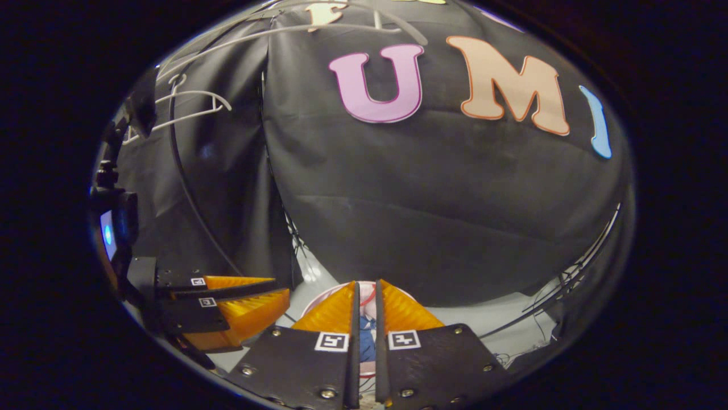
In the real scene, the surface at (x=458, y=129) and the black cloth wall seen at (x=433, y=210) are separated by 11 inches, point to point.
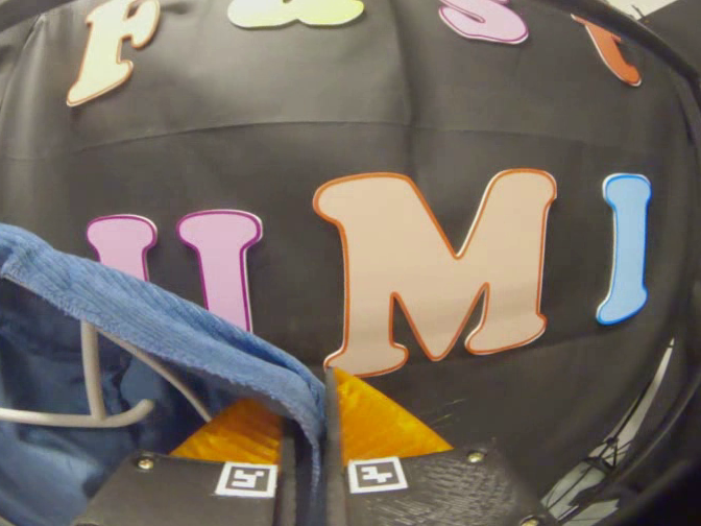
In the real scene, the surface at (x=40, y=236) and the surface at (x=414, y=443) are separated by 25 inches, point to point.
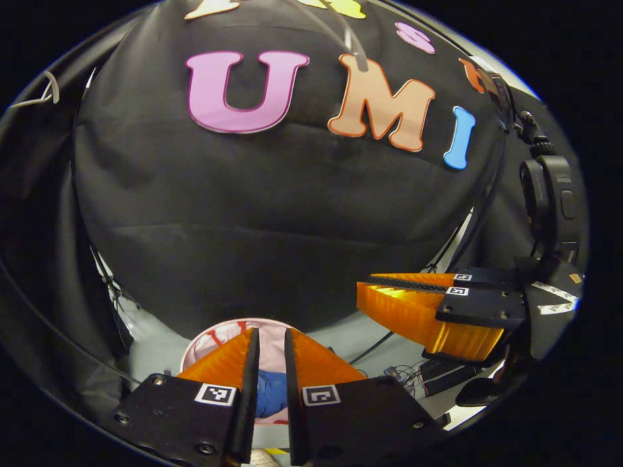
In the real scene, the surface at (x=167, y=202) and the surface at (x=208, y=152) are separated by 7 inches, point to point.
